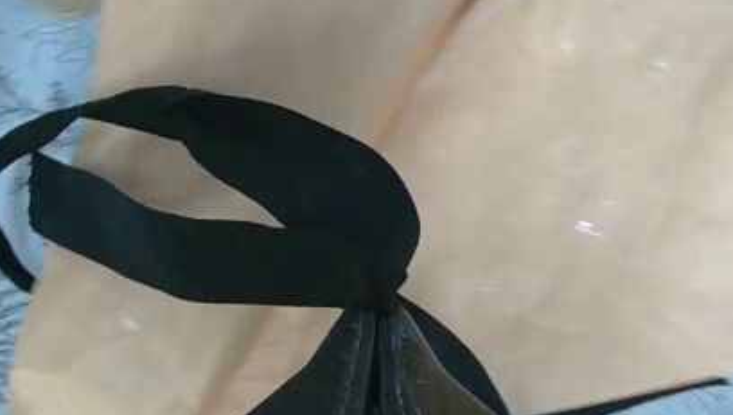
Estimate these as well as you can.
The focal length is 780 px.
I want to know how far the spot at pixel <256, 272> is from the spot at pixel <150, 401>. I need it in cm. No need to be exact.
It comes to 10cm.
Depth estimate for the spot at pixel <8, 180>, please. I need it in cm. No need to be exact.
Roughly 34cm.
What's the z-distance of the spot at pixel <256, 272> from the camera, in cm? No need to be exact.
The depth is 16cm.
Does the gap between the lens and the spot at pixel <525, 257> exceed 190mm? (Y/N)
Y
